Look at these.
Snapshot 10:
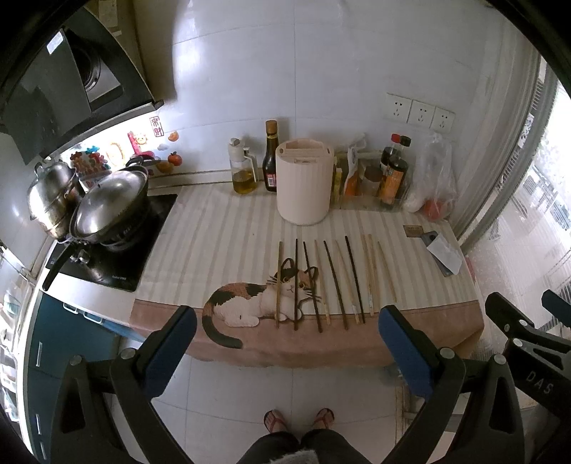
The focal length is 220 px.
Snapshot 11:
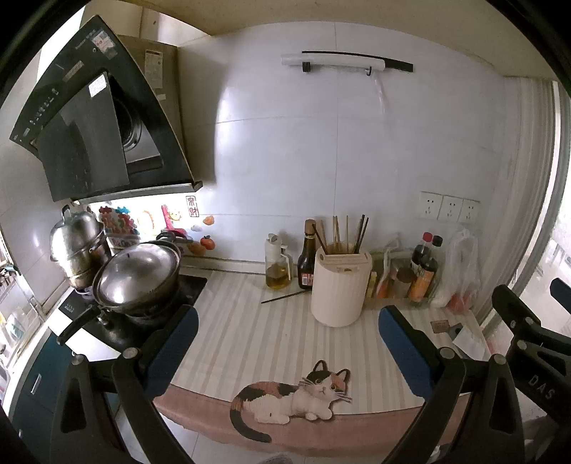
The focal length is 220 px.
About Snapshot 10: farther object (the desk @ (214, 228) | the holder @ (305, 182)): The desk.
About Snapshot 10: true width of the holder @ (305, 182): 13.8 centimeters.
